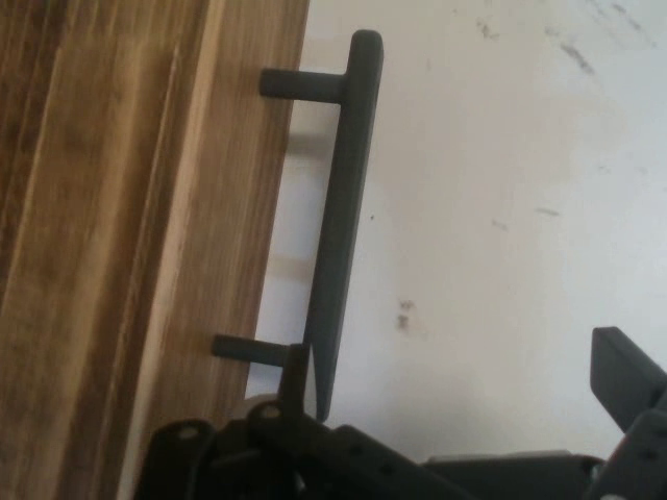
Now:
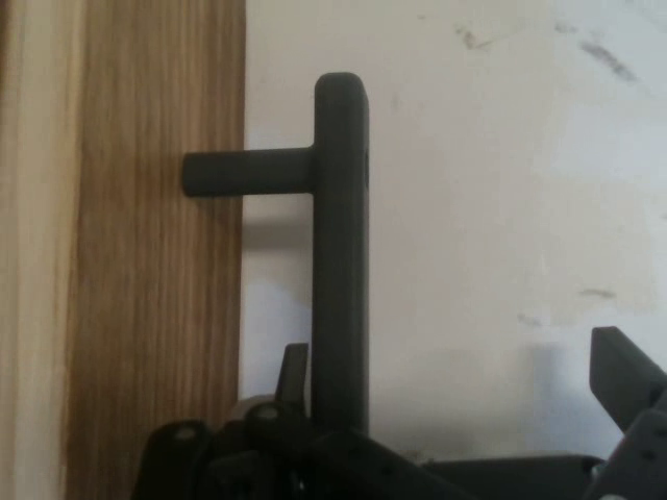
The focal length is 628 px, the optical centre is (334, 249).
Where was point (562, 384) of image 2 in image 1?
[510, 271]
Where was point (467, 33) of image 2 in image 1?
[484, 26]
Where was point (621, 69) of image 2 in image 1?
[585, 65]
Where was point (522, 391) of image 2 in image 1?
[483, 272]
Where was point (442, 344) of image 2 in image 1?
[434, 235]
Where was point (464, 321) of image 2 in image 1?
[451, 222]
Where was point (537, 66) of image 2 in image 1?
[528, 55]
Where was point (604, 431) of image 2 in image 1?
[533, 304]
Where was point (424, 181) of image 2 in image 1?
[439, 124]
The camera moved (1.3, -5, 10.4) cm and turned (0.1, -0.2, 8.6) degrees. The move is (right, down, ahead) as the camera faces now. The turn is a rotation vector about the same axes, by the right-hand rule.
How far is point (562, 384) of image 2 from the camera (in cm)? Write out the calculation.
Same point in image 1: (510, 271)
Lens distortion: small
Without the rotation = (510, 271) rotated by (-0.1, 0.2, -8.6) degrees = (514, 245)
Disparity in y = 245 - 384 = -139 px
Pixels from centre = 245 - 249 = -4 px
Depth = (focal length · move down - pixels from centre · move ahead) / disparity = (628 · (-5) - (-4) · 10.4) / (-139) = (-3140 - (-41.6)) / (-139) = -3098.4 / (-139) = 22.3 cm
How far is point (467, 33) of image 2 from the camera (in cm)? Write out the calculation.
Same point in image 1: (484, 26)
Lens distortion: small
Without the rotation = (484, 26) rotated by (-0.1, 0.2, -8.6) degrees = (451, 7)
Disparity in y = 7 - 33 = -26 px
Pixels from centre = 7 - 249 = -242 px
Depth = (focal length · move down - pixels from centre · move ahead) / disparity = (628 · (-5) - (-242) · 10.4) / (-26) = (-3140 - (-2516.8)) / (-26) = -623.2 / (-26) = 24.0 cm
